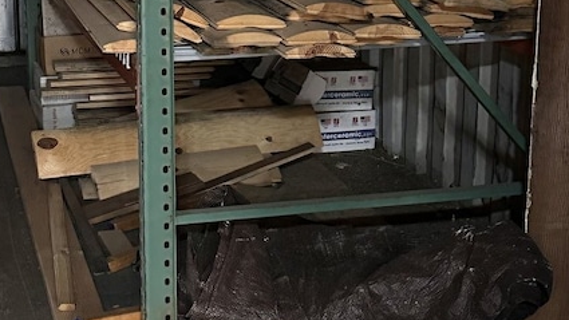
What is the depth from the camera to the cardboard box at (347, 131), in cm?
600.4
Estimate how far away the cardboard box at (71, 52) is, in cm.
599.2
